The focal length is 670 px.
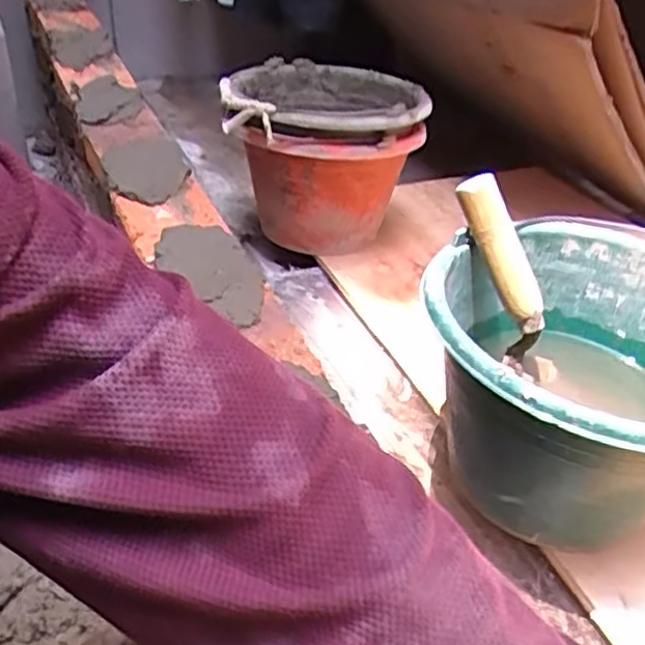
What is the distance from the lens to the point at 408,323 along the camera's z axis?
741 millimetres

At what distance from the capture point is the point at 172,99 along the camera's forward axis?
1.286m

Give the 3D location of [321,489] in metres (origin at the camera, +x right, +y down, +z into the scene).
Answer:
(0.000, 0.050, 0.200)

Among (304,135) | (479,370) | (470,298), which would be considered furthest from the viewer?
(304,135)

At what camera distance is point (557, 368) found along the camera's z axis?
588mm

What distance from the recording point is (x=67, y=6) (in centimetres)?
111.5

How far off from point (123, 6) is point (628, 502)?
44.48 inches

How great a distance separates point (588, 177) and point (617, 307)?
1.926 feet

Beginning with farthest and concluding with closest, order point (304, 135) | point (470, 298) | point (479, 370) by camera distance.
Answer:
point (304, 135) > point (470, 298) > point (479, 370)

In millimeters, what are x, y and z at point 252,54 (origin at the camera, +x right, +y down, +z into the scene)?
(-128, -490, 1227)

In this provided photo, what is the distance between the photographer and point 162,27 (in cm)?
120.3

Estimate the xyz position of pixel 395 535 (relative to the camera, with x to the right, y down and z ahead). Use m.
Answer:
(0.022, 0.065, 0.204)

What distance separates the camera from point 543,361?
58.4 cm

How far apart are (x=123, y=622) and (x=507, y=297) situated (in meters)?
0.387

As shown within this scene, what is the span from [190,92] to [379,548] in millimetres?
1245

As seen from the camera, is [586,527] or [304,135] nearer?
[586,527]

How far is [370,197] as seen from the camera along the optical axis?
80.8cm

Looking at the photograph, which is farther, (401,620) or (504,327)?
(504,327)

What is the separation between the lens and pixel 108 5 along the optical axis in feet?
3.882

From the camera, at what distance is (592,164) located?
105.1cm

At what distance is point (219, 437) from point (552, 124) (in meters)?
0.957

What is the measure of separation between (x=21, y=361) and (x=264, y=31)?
1135 millimetres

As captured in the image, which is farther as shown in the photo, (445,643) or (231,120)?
(231,120)
